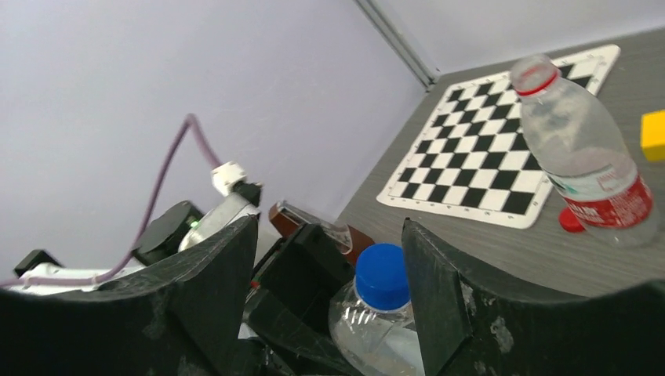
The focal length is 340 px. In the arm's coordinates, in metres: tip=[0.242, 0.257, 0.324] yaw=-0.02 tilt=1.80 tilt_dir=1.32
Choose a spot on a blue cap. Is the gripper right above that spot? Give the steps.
Blue cap: at (382, 286)
Where the gripper would land: (384, 273)
Error right in the image ≈ -0.004 m
Error up in the image ≈ -0.004 m
Image right, in the arm's axes = (cos(yaw), sin(yaw)) = (cos(-0.02), sin(-0.02)) = (1.000, -0.020)
Image up, in the arm's axes = (-sin(yaw), cos(yaw)) = (0.020, 1.000)
Move = error right × image right + error up × image up = -0.004 × (1.000, -0.020) + (-0.004) × (0.020, 1.000) = (-0.004, -0.004) m
Goal = tip + move = (0.242, 0.257) + (-0.004, -0.004) = (0.238, 0.253) m
Distance to move = √((-0.004)² + (-0.004)²) = 0.006 m
Lined up (within 0.02 m)? 0.006 < 0.02, so yes
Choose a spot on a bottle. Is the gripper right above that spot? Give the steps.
Bottle: at (573, 139)
Where the gripper would land: (384, 273)
Error right in the image ≈ 0.129 m
Error up in the image ≈ 0.128 m
Image right, in the arm's axes = (cos(yaw), sin(yaw)) = (cos(-0.02), sin(-0.02)) = (1.000, -0.020)
Image up, in the arm's axes = (-sin(yaw), cos(yaw)) = (0.020, 1.000)
Move = error right × image right + error up × image up = 0.129 × (1.000, -0.020) + 0.128 × (0.020, 1.000) = (0.132, 0.125) m
Goal = tip + move = (0.242, 0.257) + (0.132, 0.125) = (0.374, 0.382) m
Distance to move = √(0.132² + 0.125²) = 0.182 m
Lined up (within 0.02 m)? 0.182 ≥ 0.02, so no
